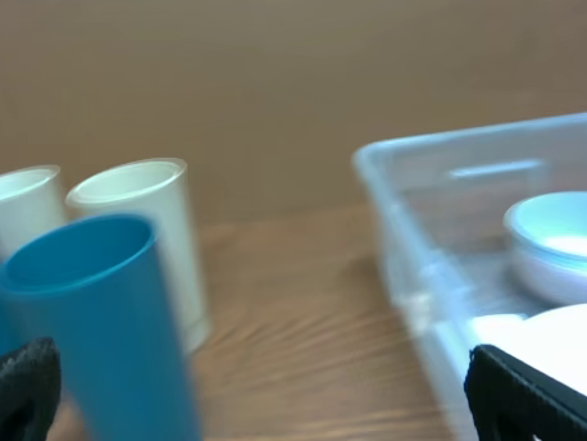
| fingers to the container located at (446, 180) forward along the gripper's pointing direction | 12.6 in |
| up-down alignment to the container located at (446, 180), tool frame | 3.3 in down |
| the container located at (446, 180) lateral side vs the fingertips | right |
